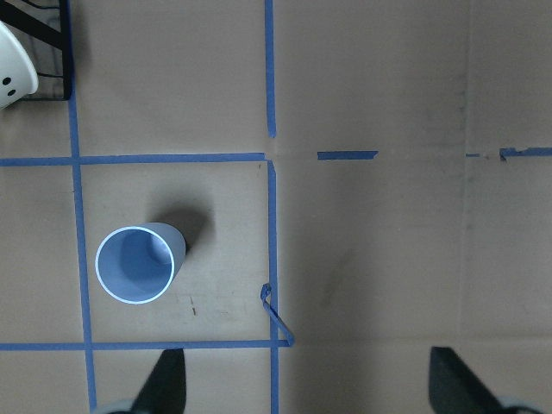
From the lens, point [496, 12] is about 46.6 centimetres away.
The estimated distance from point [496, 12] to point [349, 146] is 23.0 centimetres.
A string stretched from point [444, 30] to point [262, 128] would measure 24.3 centimetres.
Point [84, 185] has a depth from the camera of 49.1 centimetres.
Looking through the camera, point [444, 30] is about 46.8 centimetres away.
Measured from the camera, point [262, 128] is 48.2 centimetres away.
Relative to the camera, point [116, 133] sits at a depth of 48.3 centimetres.
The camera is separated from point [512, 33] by 46.8 centimetres.
